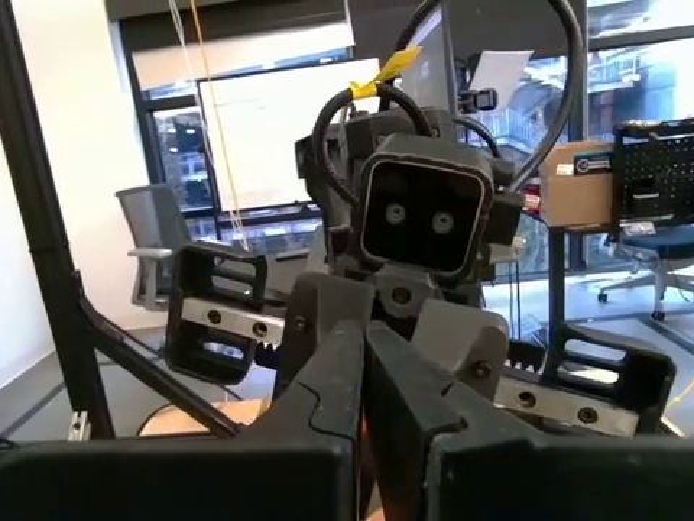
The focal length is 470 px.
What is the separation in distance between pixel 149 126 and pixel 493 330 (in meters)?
3.730

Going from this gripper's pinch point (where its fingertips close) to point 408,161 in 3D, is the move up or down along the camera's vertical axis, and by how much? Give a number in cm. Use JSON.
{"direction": "up", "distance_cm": 5.7}

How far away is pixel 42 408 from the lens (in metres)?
2.569

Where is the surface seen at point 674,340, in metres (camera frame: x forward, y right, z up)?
(2.636, 1.783, -0.439)

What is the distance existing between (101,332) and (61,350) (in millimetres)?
58

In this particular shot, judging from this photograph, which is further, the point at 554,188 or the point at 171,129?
the point at 171,129

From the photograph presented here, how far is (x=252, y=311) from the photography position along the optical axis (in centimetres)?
19.7

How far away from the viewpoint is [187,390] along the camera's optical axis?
2.027 ft

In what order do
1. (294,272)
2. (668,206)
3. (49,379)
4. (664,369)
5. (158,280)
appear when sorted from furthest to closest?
(49,379), (158,280), (668,206), (294,272), (664,369)

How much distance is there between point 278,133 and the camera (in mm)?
3074

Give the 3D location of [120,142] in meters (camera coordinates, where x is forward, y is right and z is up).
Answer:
(3.259, -1.630, 0.848)

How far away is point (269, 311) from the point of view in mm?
200

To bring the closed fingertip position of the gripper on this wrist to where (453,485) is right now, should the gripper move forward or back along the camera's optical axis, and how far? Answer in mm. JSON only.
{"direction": "back", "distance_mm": 58}

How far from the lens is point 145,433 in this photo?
720 mm

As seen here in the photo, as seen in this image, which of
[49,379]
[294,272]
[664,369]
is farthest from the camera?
[49,379]

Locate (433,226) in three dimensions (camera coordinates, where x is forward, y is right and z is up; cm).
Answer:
(19.2, 3.5, 1.4)

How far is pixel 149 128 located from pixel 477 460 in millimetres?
3813

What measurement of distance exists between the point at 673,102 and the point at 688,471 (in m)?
4.279

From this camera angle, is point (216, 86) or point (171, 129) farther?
point (171, 129)

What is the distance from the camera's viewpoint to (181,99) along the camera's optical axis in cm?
336.1

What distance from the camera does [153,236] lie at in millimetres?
2739

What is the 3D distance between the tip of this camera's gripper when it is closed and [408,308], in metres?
0.076

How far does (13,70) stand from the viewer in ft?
1.670

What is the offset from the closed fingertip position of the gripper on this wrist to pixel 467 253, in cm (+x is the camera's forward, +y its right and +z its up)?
(8.4, 4.4, 2.1)

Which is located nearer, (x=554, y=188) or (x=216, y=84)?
(x=554, y=188)

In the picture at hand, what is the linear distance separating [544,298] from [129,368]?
10.175 feet

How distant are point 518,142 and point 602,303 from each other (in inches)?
49.41
